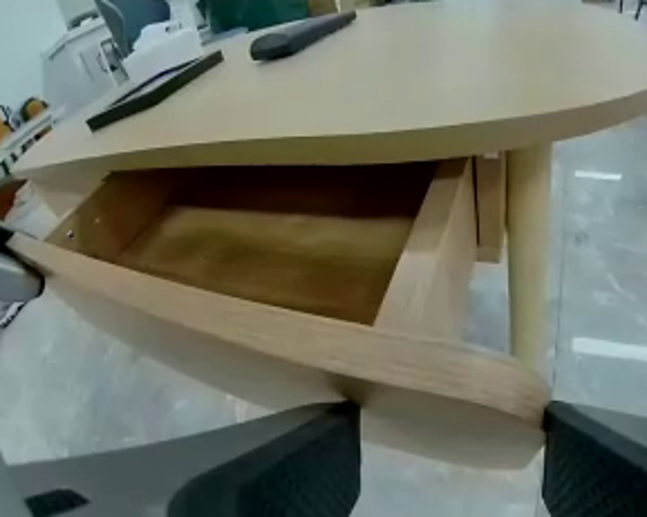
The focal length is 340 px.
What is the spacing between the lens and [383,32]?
0.30 meters

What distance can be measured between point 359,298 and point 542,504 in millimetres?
411

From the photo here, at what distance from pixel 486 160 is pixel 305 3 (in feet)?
12.83

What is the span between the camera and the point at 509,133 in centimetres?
11.5

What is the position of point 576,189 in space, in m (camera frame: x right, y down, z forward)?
(0.600, -0.171, 0.645)

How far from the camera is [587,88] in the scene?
11.2 cm

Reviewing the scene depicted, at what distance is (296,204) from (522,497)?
1.446 ft

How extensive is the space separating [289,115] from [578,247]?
63.7 centimetres

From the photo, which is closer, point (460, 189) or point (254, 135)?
point (460, 189)

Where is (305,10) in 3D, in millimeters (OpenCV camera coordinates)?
(-348, -2547, 3126)

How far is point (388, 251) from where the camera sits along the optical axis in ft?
0.57

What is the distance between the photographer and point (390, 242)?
0.578 ft

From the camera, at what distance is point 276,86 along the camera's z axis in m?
0.23

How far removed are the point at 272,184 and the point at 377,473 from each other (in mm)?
402

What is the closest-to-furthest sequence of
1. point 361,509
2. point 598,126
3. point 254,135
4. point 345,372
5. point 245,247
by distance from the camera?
point 345,372 < point 598,126 < point 254,135 < point 245,247 < point 361,509

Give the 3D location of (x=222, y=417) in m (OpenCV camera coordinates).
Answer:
(-0.186, 0.273, 0.590)

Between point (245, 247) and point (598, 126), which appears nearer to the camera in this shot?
point (598, 126)

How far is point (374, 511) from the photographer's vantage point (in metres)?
0.40

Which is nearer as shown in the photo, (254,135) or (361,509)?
(254,135)

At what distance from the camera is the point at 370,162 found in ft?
0.47

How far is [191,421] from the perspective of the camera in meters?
0.61

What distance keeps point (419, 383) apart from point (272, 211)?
17.9 cm

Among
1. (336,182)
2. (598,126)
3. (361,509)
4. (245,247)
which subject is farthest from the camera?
(361,509)
